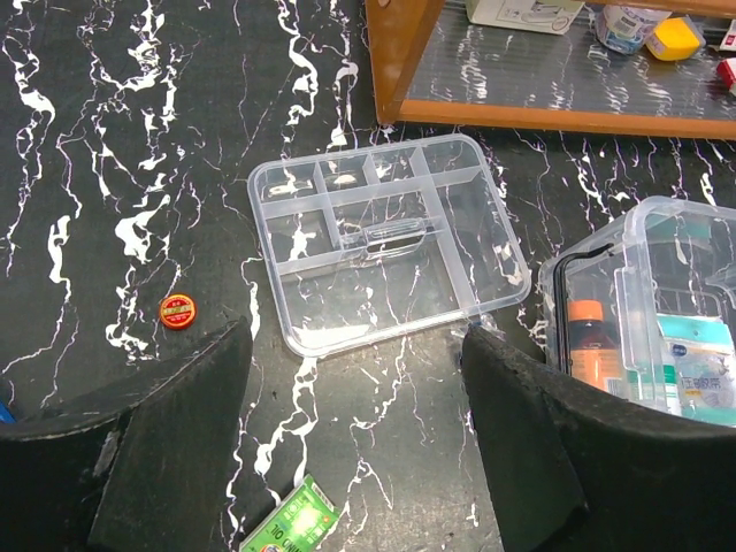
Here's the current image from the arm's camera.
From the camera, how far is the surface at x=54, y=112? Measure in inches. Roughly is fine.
14

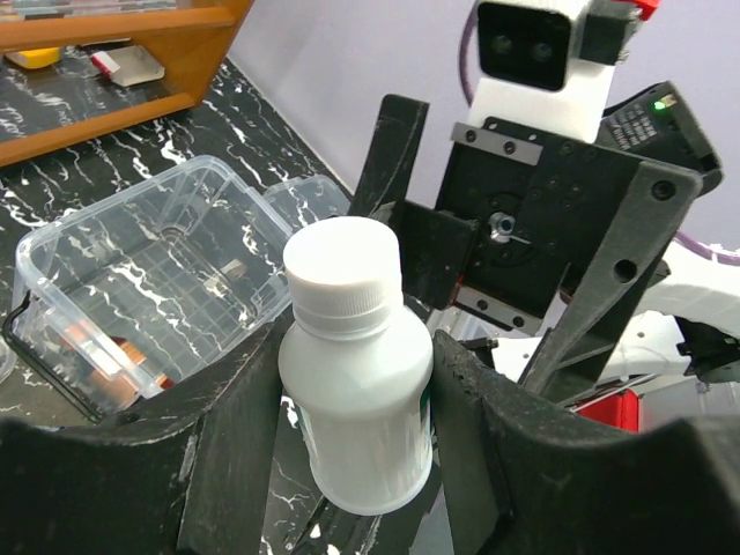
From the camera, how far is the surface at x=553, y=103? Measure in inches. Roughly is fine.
8

